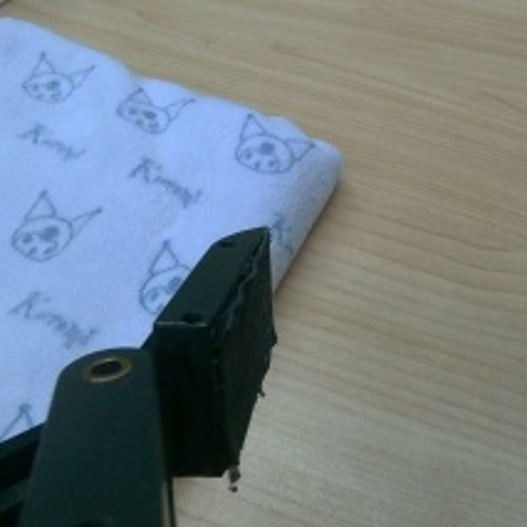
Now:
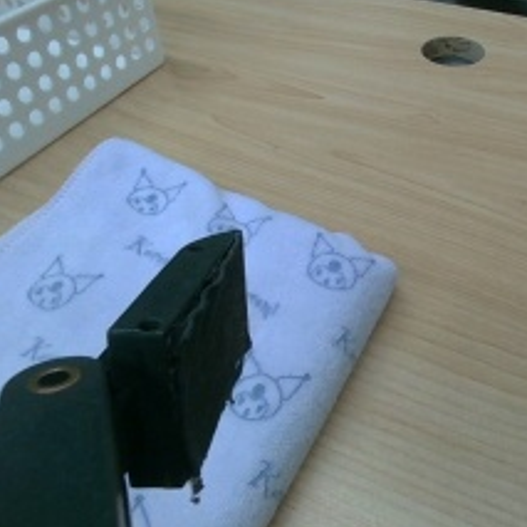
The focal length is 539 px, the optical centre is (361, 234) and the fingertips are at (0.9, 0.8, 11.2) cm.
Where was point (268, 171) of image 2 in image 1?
[198, 66]
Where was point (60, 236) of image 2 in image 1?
out of view
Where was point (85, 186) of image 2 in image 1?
out of view
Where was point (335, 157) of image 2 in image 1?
[274, 51]
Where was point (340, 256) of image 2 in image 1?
[273, 137]
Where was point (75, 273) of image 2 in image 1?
out of view
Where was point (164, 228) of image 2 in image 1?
[68, 115]
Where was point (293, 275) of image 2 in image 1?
[218, 160]
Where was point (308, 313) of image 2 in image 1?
[235, 199]
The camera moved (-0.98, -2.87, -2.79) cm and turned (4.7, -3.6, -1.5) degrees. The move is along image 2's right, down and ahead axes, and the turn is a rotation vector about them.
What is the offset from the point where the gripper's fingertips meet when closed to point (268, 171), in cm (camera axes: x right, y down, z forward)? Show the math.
Match in image 1: (198, 66)
Lens distortion: small
Without the rotation = (198, 66) rotated by (-4.7, 3.6, 1.5) degrees = (241, 112)
Shift in y = 112 - 171 = -59 px
Pixels from centre = 112 - 234 = -122 px
Depth = (focal length · move down - pixels from centre · move ahead) / shift = (539 · (-2.87) - (-122) · (-2.79)) / (-59) = (-1546.93 - 340.38) / (-59) = -1887.31 / (-59) = 32.0 cm
Right of the camera = (x - centre x) · depth / focal length = (268 - 361) · 32.0 / 539 = -5.5 cm
Down from the camera = (y - centre y) · depth / focal length = (171 - 234) · 32.0 / 539 = -3.7 cm
From the fingertips = (right, down, depth) - fingertips = (-5.5, -3.7, 32.0) - (0.9, 0.8, 11.2) = (-6.4, -4.5, 20.8) cm
Between the fingers? no
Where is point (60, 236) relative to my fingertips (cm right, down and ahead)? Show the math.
Match in image 1: out of view, so can't triangulate
Estimated depth ≈ 24.2 cm
Right of the camera = (x - centre x) · depth / focal length = (60 - 361) · 24.2 / 539 = -13.5 cm
Down from the camera = (y - centre y) · depth / focal length = (236 - 234) · 24.2 / 539 = 0.1 cm
From the fingertips = (right, down, depth) - fingertips = (-13.5, 0.1, 24.2) - (0.9, 0.8, 11.2) = (-14.4, -0.7, 13.0) cm
Between the fingers? no
